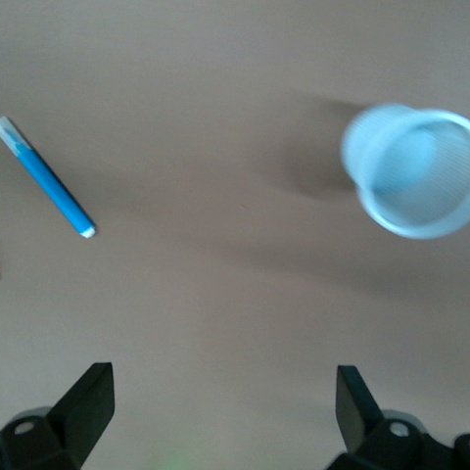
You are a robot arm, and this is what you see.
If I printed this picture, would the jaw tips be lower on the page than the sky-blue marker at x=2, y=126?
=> Yes.
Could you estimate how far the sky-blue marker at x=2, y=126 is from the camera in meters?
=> It's roughly 0.348m from the lens.
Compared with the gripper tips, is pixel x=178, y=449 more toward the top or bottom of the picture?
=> Pixel x=178, y=449 is closer to the bottom edge than the gripper tips.
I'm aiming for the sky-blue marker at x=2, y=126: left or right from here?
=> Left for the sky-blue marker at x=2, y=126.
